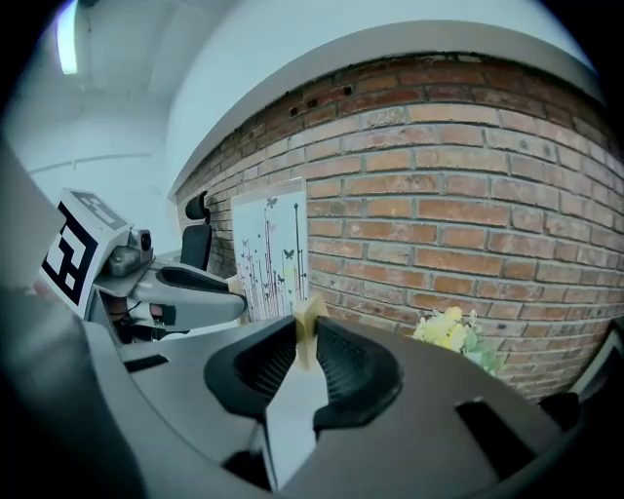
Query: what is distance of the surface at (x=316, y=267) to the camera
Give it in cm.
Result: 49.5 cm
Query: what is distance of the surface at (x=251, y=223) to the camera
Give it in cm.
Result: 12.3 cm
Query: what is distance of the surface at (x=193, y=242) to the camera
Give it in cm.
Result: 78.8 cm
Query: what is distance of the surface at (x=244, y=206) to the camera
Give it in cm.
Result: 12.6 cm
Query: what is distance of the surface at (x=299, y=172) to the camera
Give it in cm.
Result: 45.0 cm
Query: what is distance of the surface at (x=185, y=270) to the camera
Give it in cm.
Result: 13.0 cm
